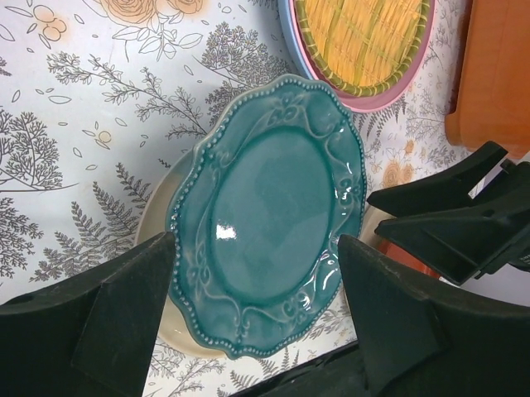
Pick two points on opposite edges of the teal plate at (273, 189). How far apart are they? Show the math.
Actual size: about 18.9 cm
Edges: (216, 348), (315, 81)
Size in the image = sqrt((315 - 216)^2 + (348 - 81)^2) = 285 px
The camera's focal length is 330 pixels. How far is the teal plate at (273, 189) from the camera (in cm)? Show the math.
Depth = focal length * actual size / size in the image = 330 * 18.9 / 285 = 21.9 cm
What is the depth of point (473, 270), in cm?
25.5
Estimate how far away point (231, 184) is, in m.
0.208
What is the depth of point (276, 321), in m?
0.252
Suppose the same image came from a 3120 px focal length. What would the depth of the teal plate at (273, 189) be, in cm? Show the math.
Depth = focal length * actual size / size in the image = 3120 * 18.9 / 285 = 206.9 cm
